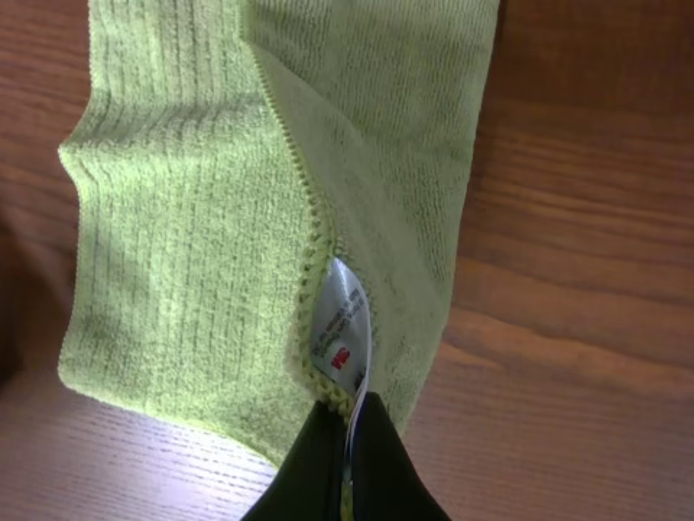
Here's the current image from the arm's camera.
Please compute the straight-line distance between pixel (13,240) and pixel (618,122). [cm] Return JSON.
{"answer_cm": 30.2}

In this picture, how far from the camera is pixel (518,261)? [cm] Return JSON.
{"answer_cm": 22.2}

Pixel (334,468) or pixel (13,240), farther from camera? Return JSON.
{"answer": "pixel (13,240)"}

